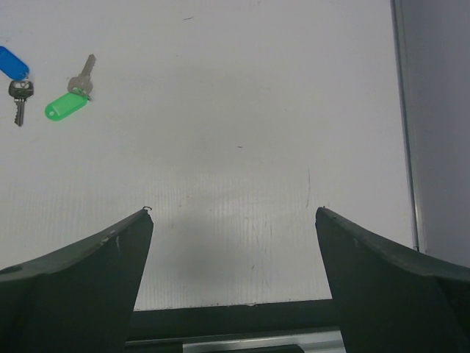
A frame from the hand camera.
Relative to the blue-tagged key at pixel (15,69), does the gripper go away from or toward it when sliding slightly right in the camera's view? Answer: Away from.
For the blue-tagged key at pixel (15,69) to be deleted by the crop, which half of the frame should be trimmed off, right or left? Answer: Left.
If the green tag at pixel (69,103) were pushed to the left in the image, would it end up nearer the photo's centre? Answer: No.
